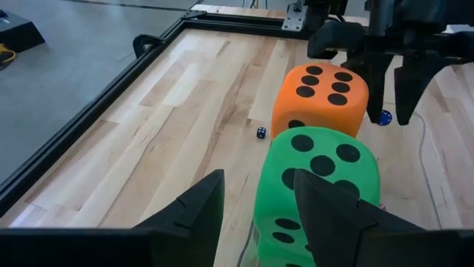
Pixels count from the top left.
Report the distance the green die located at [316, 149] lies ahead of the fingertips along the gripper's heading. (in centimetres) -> 4.0 centimeters.
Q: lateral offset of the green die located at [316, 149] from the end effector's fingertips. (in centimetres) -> Right: 3.8 centimeters.
